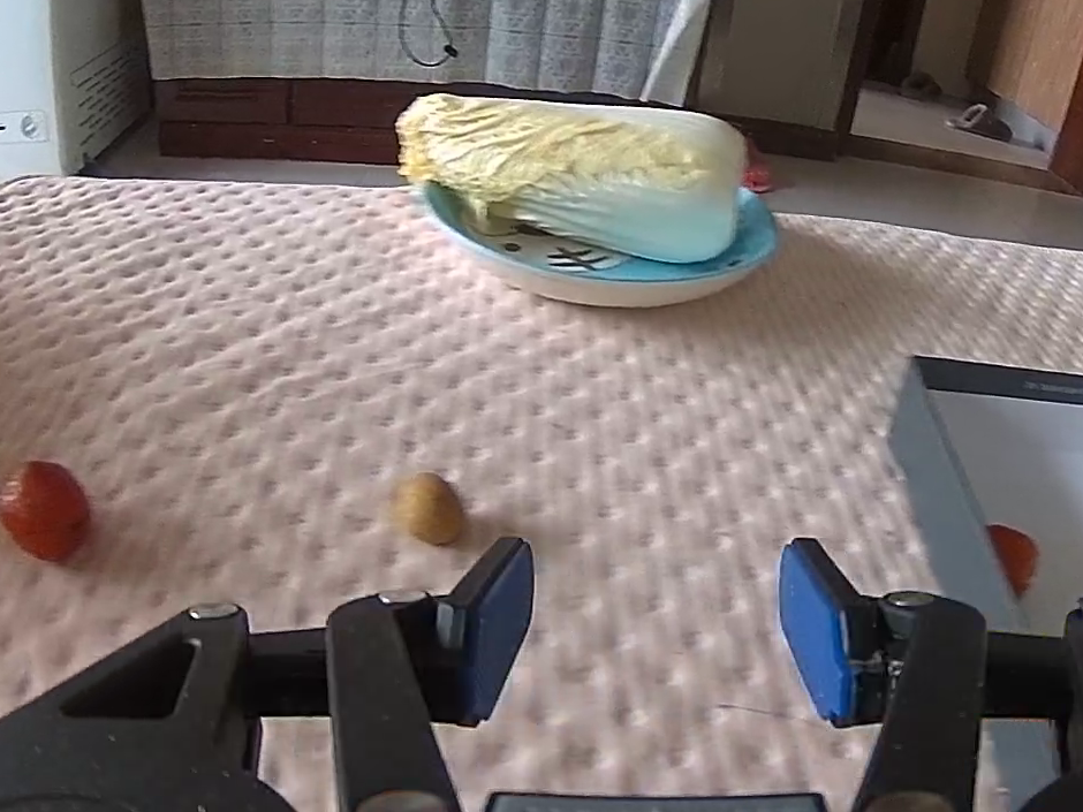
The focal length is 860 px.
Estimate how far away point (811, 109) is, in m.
2.203
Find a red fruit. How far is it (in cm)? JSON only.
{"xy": [42, 509], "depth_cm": 22.5}
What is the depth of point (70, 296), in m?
0.364
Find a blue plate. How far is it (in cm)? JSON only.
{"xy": [613, 285], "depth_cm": 40.4}
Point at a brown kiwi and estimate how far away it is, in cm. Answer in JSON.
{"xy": [429, 509], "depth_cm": 27.6}
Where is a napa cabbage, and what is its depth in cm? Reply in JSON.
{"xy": [573, 169], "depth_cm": 44.1}
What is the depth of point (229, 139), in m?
1.647
